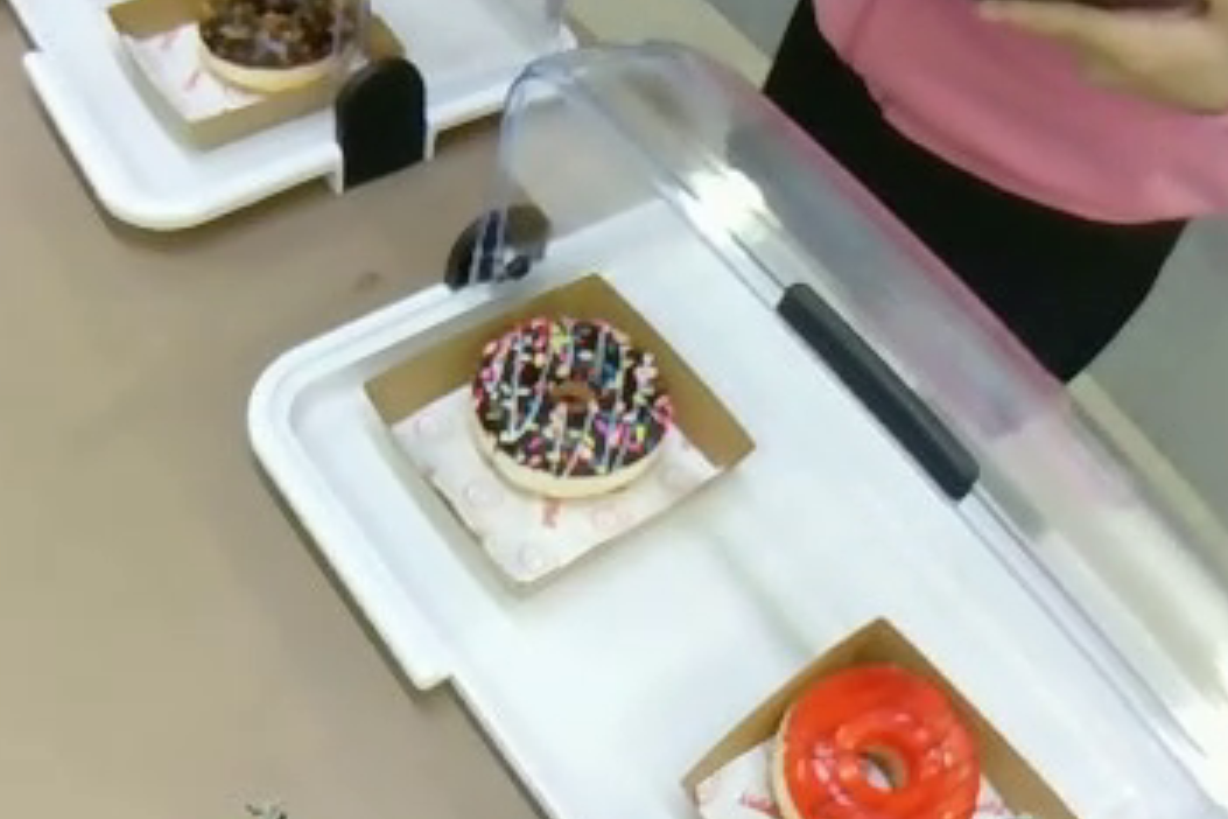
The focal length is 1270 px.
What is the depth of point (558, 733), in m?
0.534
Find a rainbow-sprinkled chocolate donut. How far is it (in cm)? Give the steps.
Position in the image: (572, 407)
Endpoints: (474, 407), (669, 407)
Span in pixels = 669 − 474 = 195 px
Physical span ≈ 9.3 cm
Distance from the camera = focal length × physical span / span in pixels = 1270 × 9.3 / 195 = 60.6 cm
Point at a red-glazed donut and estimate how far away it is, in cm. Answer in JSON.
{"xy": [876, 768], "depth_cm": 52.7}
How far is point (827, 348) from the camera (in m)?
0.425
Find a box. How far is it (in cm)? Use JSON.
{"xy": [876, 645], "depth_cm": 55.7}
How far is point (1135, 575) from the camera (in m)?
0.404
